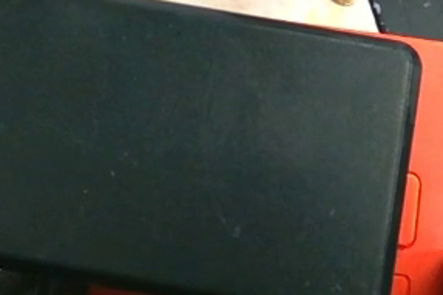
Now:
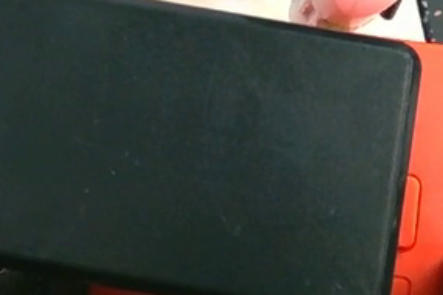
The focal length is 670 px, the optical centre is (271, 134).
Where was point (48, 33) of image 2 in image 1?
on the gripper
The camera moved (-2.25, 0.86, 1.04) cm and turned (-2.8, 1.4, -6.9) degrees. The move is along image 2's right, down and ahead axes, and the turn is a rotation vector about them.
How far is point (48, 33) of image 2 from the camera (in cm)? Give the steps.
Same point in image 1: it moves with the camera, so can't triangulate
Depth by eye: about 6.7 cm
